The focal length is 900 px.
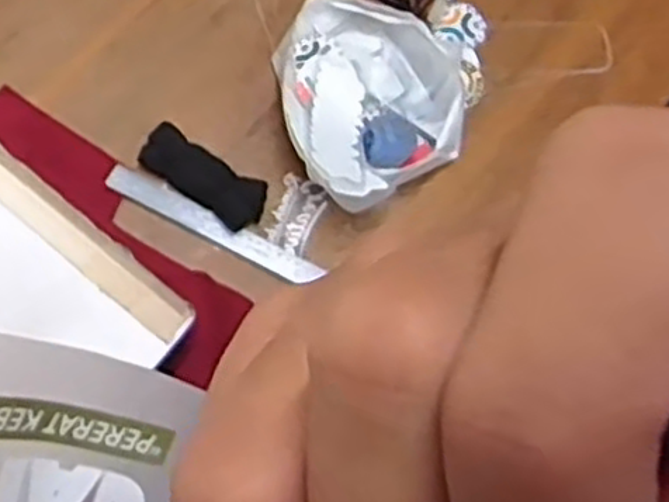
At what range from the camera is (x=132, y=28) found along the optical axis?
91.7 centimetres

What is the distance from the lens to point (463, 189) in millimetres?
919

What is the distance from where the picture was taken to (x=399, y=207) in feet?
2.986

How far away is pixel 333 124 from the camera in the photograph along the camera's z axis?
2.890 ft

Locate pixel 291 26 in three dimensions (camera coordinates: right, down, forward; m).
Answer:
(-0.044, -0.230, 0.905)

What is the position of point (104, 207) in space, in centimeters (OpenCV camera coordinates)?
(-22.0, -4.2, 83.7)

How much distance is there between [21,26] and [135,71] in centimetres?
13.0

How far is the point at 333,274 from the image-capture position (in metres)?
0.875

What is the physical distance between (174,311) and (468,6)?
0.493 meters

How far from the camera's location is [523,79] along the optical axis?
0.945 meters

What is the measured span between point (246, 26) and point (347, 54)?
11.2 cm

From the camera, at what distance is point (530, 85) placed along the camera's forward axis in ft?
3.100

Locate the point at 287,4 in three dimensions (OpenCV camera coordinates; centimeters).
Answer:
(-4.9, -25.9, 93.0)

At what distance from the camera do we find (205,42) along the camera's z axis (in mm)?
921

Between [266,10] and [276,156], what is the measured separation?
6.54 inches

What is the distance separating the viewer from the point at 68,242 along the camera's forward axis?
2.201 feet

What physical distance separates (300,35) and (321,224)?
195 millimetres
